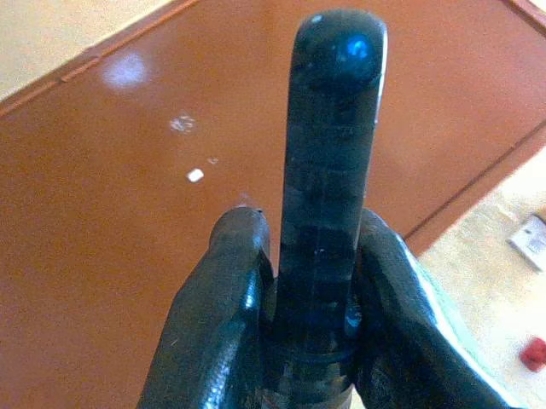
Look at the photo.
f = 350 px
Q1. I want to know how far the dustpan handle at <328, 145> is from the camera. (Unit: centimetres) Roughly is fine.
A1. 6cm

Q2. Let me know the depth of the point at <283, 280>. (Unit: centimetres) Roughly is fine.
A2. 7cm

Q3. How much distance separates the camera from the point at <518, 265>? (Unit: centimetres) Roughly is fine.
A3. 73cm

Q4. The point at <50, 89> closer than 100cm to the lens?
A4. Yes

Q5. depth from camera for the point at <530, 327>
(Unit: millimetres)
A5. 693mm

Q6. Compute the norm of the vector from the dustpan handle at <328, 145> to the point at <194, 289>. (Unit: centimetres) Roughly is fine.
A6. 4cm

